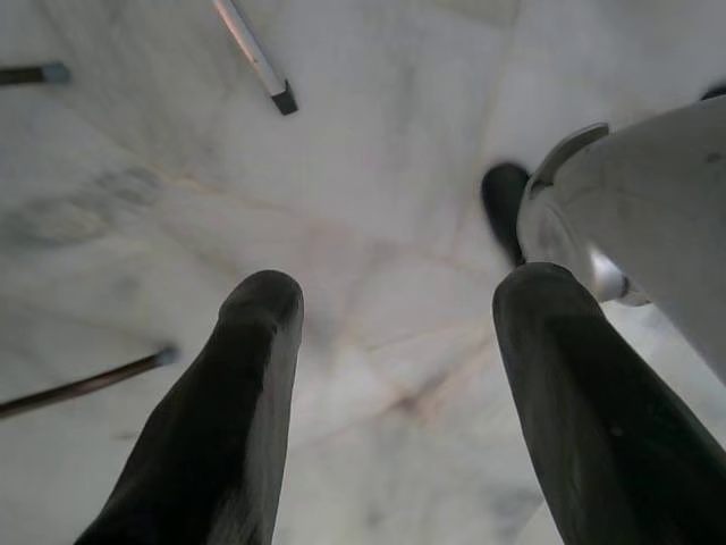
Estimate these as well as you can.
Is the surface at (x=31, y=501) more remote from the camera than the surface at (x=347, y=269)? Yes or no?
Yes.
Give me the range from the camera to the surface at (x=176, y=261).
62.2 cm.
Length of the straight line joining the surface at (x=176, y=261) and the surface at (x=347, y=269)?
23.7 cm.
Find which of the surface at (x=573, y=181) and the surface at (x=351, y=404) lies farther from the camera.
The surface at (x=351, y=404).
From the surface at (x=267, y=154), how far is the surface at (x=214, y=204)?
9.6 cm.
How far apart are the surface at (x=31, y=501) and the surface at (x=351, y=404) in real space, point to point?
66.0 cm.
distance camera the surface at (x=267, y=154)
57.3 cm.
